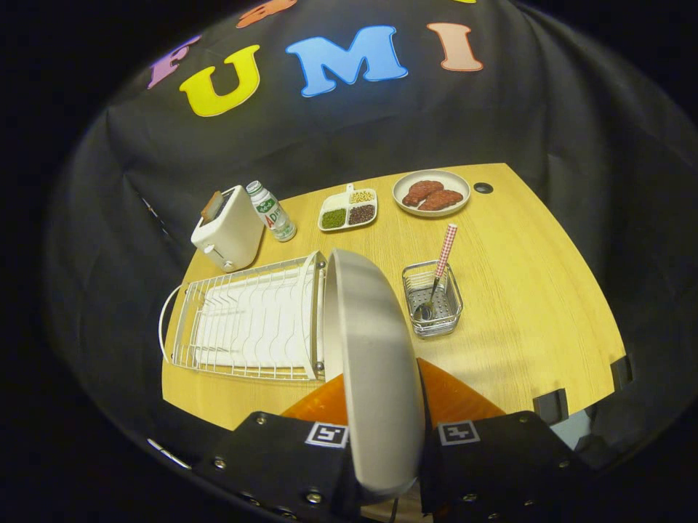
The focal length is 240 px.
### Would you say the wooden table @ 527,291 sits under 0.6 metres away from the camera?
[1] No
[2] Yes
2

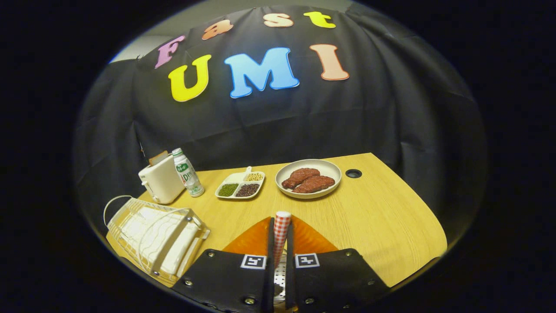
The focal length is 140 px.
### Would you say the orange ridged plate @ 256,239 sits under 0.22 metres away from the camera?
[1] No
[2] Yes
2

